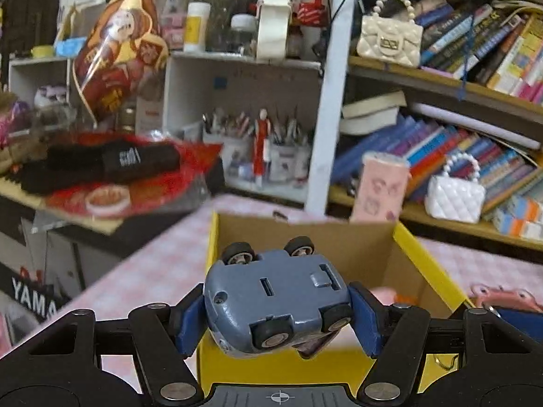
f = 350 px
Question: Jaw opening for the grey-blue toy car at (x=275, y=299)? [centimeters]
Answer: I'd say 5 cm.

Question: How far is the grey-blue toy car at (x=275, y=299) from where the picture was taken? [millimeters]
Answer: Roughly 119 mm from the viewpoint.

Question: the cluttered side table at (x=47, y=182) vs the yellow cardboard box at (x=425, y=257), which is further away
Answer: the cluttered side table

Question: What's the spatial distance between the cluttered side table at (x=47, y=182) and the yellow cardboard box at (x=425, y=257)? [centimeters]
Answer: approx 69 cm

